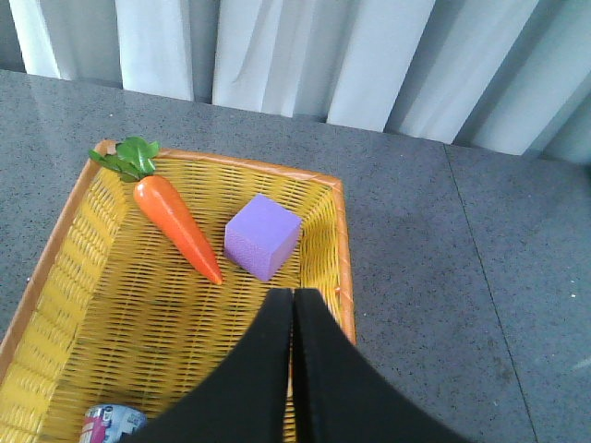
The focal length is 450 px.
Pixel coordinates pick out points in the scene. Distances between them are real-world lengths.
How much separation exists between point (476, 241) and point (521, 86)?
256 mm

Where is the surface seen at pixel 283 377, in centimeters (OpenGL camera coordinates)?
(-0.1, -2.8, -7.7)

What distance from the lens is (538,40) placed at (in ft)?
2.11

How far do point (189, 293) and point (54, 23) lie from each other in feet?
1.33

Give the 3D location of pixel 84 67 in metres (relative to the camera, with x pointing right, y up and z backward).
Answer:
(-0.304, 0.209, -0.671)

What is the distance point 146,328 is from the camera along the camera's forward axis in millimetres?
450

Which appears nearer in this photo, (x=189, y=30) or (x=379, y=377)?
(x=379, y=377)

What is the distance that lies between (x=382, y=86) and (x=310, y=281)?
0.33 meters

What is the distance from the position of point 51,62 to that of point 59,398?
46.5cm

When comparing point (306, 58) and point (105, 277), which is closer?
point (105, 277)

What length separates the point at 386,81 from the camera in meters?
0.66

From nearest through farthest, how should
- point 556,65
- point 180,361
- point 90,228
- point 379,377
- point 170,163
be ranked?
point 379,377 → point 180,361 → point 90,228 → point 170,163 → point 556,65

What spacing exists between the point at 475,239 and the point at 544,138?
0.27 meters

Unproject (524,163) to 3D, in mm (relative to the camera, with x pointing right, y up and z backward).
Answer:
(389, 79, -768)

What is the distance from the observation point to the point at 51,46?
620mm

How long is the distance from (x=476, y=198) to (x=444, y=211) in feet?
0.23

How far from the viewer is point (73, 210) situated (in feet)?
1.46

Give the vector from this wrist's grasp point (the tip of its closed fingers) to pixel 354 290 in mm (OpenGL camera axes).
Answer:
(70, -62, -422)

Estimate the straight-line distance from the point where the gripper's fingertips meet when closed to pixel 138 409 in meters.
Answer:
0.34

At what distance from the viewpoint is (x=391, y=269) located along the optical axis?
1.873ft

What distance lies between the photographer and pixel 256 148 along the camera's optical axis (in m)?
0.66

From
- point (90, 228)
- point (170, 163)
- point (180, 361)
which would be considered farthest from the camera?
point (170, 163)

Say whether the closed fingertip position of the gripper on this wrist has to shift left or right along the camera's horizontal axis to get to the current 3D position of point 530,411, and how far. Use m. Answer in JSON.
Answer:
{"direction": "right", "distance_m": 0.250}

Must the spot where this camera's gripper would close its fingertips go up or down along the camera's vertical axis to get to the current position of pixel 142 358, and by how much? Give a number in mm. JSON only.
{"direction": "down", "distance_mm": 107}

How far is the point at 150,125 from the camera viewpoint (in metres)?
0.64

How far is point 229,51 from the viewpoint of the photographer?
62.9cm

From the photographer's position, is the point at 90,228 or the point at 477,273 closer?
the point at 90,228
